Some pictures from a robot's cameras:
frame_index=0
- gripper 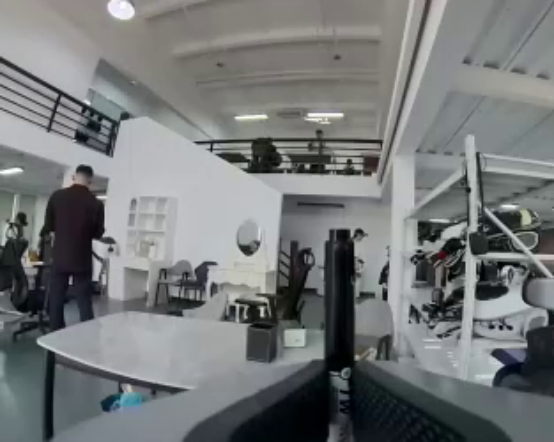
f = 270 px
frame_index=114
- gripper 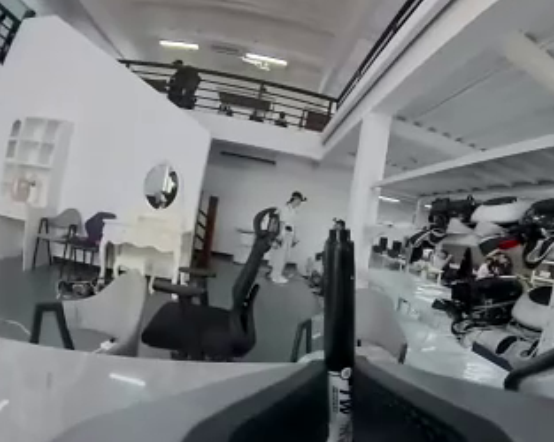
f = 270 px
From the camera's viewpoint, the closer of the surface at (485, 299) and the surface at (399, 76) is the surface at (485, 299).
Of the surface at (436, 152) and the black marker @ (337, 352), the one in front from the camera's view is the black marker @ (337, 352).
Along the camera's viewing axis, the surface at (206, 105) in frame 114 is 5.50 m out.
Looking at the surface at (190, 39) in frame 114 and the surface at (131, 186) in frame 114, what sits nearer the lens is the surface at (131, 186) in frame 114.
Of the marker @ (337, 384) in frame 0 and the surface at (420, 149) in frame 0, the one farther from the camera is the surface at (420, 149) in frame 0.
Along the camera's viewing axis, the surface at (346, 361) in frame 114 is 0.09 m out.
